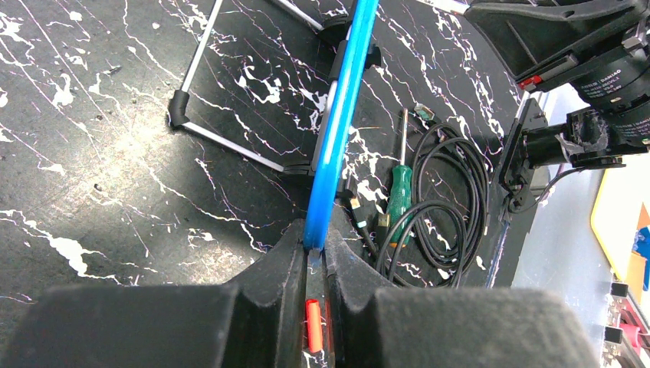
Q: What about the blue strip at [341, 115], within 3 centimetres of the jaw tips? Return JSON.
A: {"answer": false}
